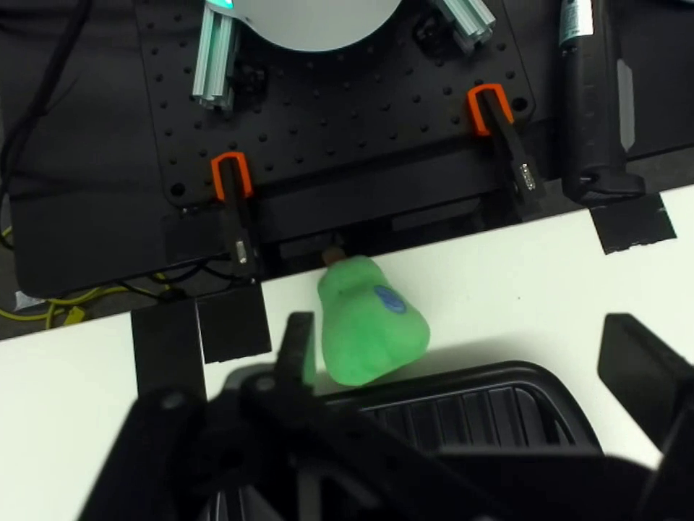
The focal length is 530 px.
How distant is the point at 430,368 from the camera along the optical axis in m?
0.364

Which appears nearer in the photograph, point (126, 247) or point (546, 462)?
point (546, 462)

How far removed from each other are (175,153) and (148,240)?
0.074 meters

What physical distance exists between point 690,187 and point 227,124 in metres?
0.350

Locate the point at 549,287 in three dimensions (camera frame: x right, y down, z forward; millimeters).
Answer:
(140, 19, 366)

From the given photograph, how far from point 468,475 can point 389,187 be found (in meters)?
0.350

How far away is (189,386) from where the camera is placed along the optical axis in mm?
379

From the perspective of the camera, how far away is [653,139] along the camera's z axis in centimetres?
40.3

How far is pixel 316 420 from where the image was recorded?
3.77 inches

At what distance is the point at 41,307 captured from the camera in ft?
4.114

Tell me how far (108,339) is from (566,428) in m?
0.321

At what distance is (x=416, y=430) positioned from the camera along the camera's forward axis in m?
0.354

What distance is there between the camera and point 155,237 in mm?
434

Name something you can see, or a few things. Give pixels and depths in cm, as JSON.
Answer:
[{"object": "pear plush toy", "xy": [371, 330], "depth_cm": 30.2}]

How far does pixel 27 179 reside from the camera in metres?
0.453

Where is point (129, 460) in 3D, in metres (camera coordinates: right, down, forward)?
(-0.037, 0.035, 0.092)

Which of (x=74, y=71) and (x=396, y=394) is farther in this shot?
(x=74, y=71)

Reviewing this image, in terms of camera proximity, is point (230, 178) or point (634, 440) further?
point (230, 178)
